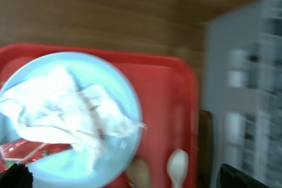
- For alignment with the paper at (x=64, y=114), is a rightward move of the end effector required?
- No.
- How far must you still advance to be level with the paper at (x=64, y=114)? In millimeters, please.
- 160 mm.
